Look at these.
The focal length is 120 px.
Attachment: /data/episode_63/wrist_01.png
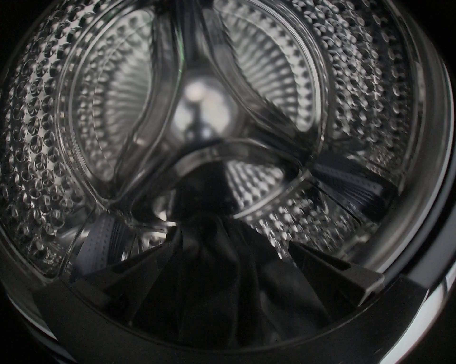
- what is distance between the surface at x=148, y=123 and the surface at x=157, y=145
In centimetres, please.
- approx 3.2 centimeters
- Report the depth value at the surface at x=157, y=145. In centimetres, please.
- It's 15.4 centimeters away.
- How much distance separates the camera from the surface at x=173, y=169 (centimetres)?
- The depth is 18.0 centimeters.
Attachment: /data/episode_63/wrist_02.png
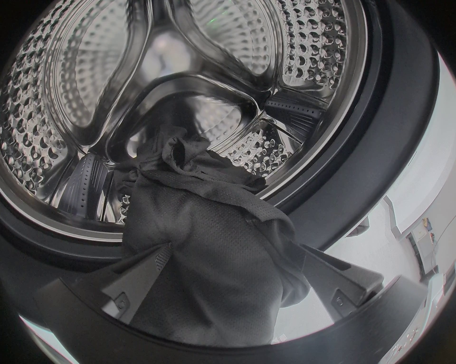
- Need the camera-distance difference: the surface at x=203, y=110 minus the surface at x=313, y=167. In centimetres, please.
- 12.8 centimeters, approximately.
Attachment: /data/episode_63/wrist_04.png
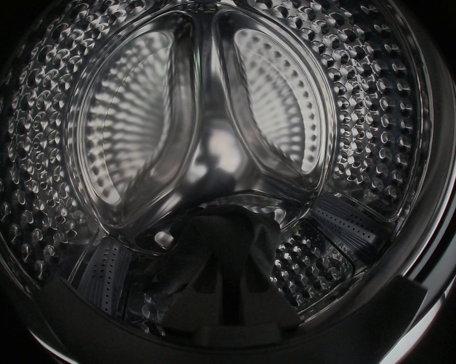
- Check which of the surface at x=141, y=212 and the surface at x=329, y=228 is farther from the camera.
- The farther one is the surface at x=329, y=228.
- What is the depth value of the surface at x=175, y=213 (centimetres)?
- The depth is 17.9 centimeters.
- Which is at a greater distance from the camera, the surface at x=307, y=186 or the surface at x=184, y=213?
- It's the surface at x=307, y=186.
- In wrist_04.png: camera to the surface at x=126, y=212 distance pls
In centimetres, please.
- Approximately 16.6 centimeters.
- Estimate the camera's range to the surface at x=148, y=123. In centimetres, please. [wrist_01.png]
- Close to 13.4 centimeters.
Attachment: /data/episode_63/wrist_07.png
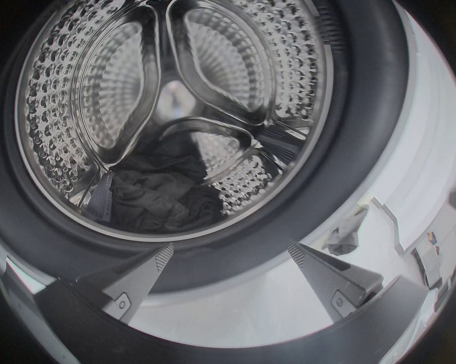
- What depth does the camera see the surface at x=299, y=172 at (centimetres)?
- Estimated at 14.4 centimeters.
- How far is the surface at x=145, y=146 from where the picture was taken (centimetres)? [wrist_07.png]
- It's 25.3 centimeters away.
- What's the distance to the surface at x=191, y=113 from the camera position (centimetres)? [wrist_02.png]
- I'd estimate 23.3 centimeters.
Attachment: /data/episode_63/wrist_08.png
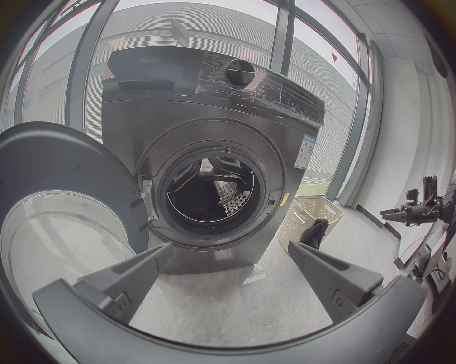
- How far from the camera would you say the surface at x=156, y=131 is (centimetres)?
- Approximately 22.6 centimeters.
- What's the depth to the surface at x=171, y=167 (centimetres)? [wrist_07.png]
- Roughly 26.5 centimeters from the viewpoint.
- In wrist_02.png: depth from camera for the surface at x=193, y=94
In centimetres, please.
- Maybe 20.6 centimeters.
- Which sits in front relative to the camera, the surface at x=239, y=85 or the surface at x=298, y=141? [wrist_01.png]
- Should be the surface at x=239, y=85.
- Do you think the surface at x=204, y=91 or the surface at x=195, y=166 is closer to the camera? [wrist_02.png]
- It's the surface at x=195, y=166.
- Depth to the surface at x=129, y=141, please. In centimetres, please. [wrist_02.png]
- 20.8 centimeters.
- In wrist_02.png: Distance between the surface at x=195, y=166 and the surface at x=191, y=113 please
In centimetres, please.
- Best guess: 16.1 centimeters.
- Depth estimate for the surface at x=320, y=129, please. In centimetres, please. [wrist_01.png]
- I'd estimate 21.5 centimeters.
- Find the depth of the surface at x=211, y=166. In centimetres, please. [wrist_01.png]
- 19.8 centimeters from the camera.
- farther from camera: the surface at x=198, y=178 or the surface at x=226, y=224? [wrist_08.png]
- The surface at x=198, y=178, it's more distant.
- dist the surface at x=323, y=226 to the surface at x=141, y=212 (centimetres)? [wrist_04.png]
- 35.3 centimeters or so.
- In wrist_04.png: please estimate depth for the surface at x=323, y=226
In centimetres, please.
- It's 21.9 centimeters away.
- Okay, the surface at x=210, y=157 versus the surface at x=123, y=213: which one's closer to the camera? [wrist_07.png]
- The closer one is the surface at x=123, y=213.
